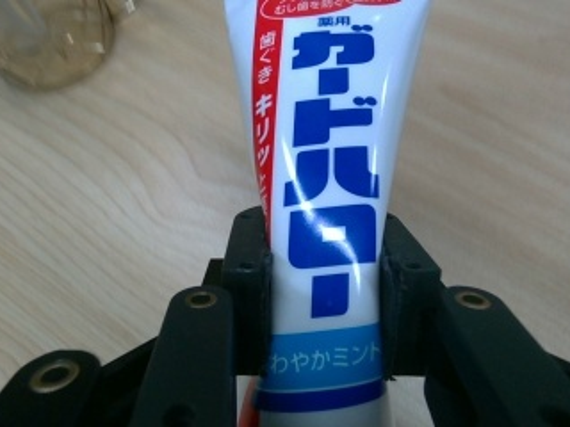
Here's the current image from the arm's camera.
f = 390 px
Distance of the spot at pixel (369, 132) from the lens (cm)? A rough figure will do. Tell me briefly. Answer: The spot at pixel (369, 132) has a depth from the camera of 9 centimeters.
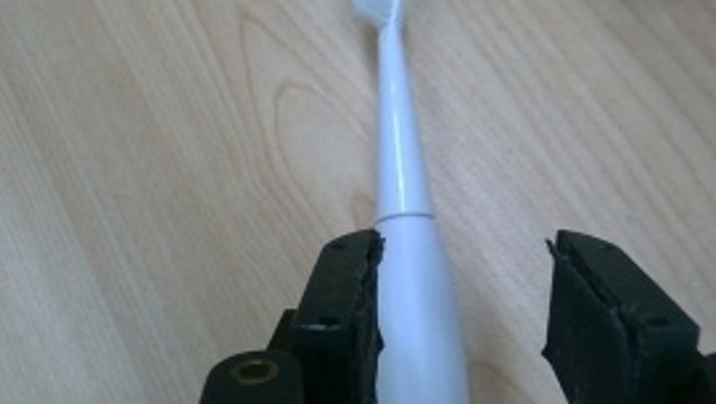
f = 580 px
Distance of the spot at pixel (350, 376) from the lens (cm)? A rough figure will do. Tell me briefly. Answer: The spot at pixel (350, 376) has a depth from the camera of 7 centimeters.
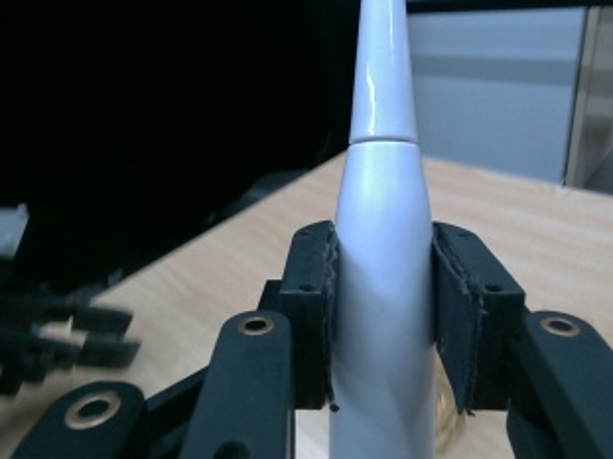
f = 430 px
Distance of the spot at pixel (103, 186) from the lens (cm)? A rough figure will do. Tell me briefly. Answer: The spot at pixel (103, 186) has a depth from the camera of 126 centimeters.
